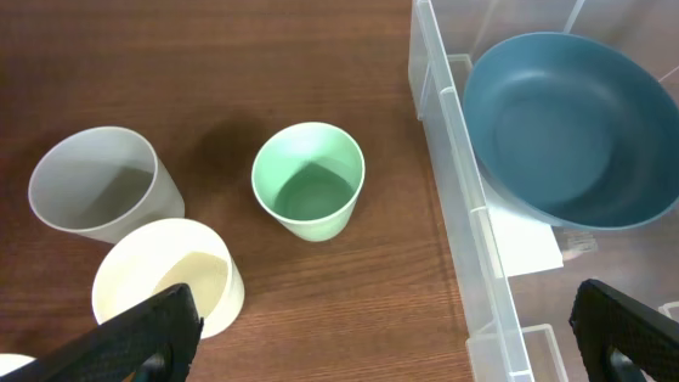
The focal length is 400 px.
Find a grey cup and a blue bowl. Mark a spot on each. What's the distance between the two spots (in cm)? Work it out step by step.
Grey cup: pixel (100, 181), depth ≈ 30.3 cm
Blue bowl: pixel (575, 127), depth ≈ 40.7 cm
Offset across the image ≈ 42.0 cm
Depth offset = 40.7 - 30.3 = 10.4 cm
Straight-line distance = √(offset across the image² + depth offset²) = √(42.0² + 10.4²) = 43.3 cm
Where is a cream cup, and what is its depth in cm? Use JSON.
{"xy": [164, 276], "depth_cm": 29.0}
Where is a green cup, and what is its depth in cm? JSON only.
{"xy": [309, 179], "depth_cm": 34.3}
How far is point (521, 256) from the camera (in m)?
0.34
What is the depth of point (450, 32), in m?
0.40
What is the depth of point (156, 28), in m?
0.43
